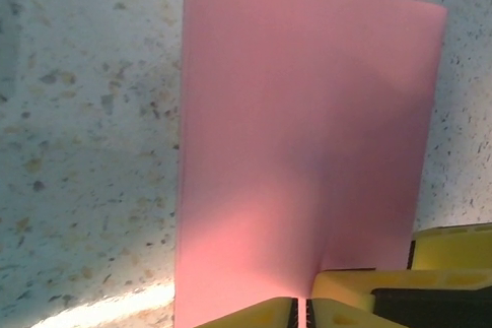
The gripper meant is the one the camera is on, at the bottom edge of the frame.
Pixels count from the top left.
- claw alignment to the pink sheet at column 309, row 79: 0.2 centimeters to the right, then 4.1 centimeters up
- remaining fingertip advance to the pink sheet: 5.8 centimeters
